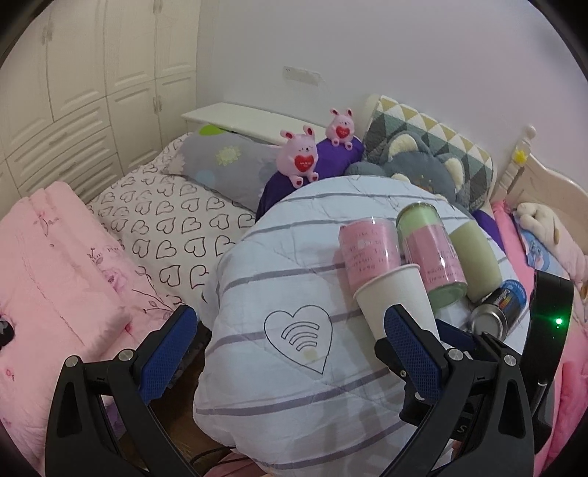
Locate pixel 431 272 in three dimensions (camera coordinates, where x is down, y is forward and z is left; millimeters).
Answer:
(32, 202, -149)

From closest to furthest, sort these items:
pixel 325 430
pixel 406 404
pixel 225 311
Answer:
pixel 406 404
pixel 325 430
pixel 225 311

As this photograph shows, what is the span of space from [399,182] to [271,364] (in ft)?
1.341

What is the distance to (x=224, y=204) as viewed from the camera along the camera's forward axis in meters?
0.901

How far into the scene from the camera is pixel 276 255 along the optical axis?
24.7 cm

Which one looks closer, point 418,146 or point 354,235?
point 354,235

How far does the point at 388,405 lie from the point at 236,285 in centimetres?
19.0

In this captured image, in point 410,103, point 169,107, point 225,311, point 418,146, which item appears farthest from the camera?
point 169,107

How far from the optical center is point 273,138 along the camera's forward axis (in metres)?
0.990

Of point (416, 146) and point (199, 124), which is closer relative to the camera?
point (416, 146)

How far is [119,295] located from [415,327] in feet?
1.871

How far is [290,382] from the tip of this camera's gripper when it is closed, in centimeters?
8.7

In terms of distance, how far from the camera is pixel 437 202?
0.395 m

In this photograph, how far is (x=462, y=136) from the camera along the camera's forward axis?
0.762m

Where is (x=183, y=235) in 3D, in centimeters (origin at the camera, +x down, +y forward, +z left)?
(-2.1, 76.9, 38.8)

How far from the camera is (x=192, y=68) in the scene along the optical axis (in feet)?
4.103

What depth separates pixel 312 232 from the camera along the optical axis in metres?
0.276

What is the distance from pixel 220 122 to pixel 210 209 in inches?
22.90

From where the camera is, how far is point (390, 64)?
76.4 centimetres

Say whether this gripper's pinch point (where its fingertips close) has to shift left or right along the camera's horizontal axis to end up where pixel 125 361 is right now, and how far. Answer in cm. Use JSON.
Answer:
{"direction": "left", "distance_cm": 6.0}

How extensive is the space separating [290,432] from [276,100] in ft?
4.938

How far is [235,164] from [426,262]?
0.875m

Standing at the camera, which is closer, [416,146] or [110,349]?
[110,349]

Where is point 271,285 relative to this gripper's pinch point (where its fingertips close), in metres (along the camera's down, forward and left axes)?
(0.009, 0.090, 0.018)

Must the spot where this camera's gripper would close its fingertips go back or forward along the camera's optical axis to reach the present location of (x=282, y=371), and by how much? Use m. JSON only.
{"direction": "forward", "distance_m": 0.036}

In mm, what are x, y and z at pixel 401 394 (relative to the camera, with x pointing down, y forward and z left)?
(143, 156, -105)

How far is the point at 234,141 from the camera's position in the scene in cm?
96.4
